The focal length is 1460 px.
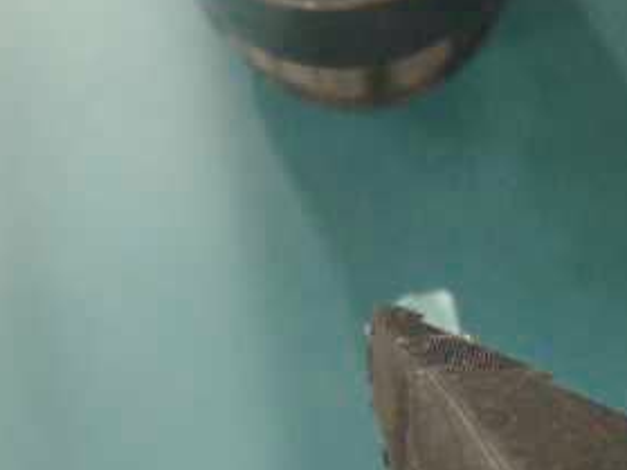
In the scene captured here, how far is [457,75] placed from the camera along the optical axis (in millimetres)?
330

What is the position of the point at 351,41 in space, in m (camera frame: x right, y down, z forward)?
(0.007, -0.035, 0.273)

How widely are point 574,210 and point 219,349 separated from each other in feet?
0.271

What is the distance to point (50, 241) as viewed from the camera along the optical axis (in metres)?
0.330

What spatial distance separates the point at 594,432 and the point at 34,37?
260 mm

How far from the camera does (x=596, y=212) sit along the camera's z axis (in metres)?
0.320

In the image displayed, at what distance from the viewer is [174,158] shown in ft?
1.087

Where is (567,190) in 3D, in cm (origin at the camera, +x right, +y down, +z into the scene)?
(5.5, -0.9, 32.2)

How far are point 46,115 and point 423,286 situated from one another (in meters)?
0.095

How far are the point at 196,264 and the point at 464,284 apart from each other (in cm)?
5.9

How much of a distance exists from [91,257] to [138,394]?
0.033m

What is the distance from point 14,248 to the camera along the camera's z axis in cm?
33.0

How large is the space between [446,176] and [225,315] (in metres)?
0.057

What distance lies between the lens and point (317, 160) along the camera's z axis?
1.077ft

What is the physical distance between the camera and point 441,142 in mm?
327

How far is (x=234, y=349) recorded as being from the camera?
320 mm

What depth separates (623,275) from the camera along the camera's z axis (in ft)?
1.037

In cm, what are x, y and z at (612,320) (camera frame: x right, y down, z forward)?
(6.3, 1.8, 31.4)
